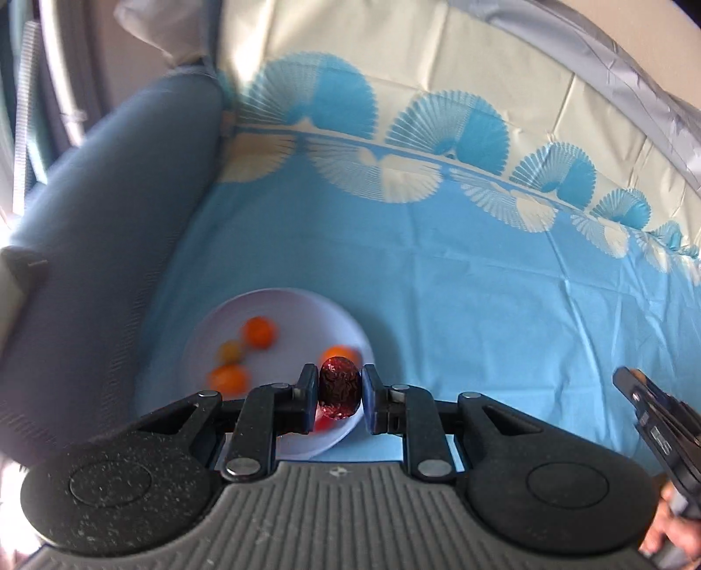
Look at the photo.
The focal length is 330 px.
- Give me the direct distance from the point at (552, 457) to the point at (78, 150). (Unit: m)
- approx. 0.503 m
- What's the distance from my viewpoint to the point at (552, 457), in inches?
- approx. 2.2 in
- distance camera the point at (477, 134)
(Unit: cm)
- approx. 57.4 cm
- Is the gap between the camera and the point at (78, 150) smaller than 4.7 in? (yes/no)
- no
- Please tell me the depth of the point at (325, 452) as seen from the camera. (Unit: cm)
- approx. 30.1 cm
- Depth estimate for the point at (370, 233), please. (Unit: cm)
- approx. 49.4 cm
